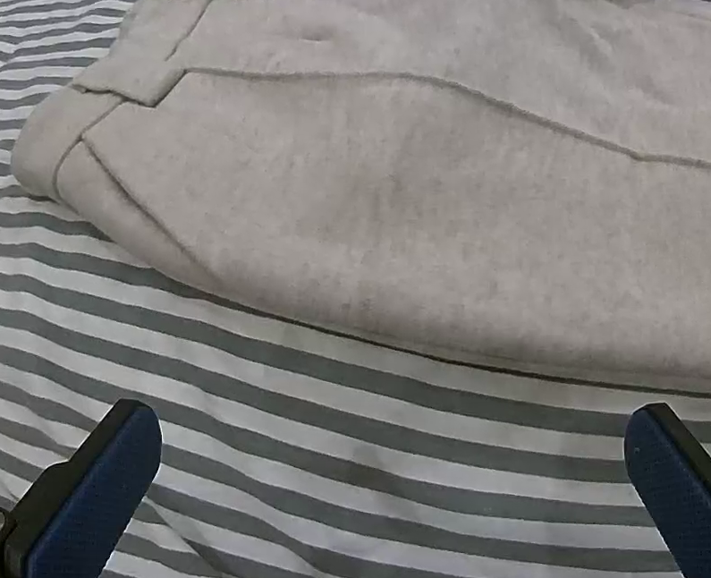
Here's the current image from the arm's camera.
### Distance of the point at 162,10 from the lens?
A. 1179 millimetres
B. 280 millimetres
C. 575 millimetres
B

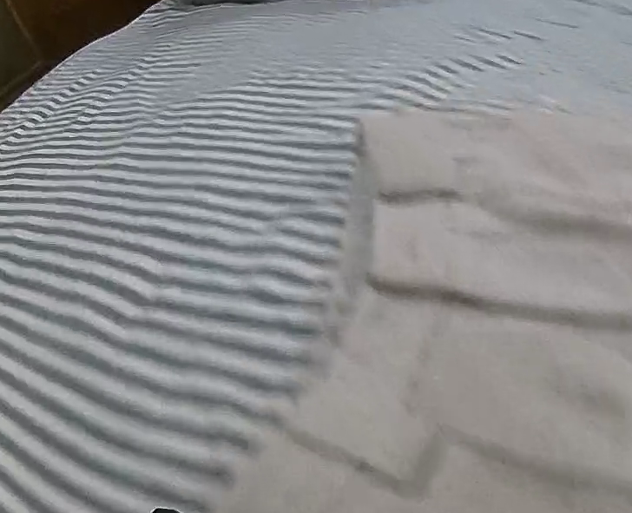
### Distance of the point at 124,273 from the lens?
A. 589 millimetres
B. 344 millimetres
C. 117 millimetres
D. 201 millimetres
B

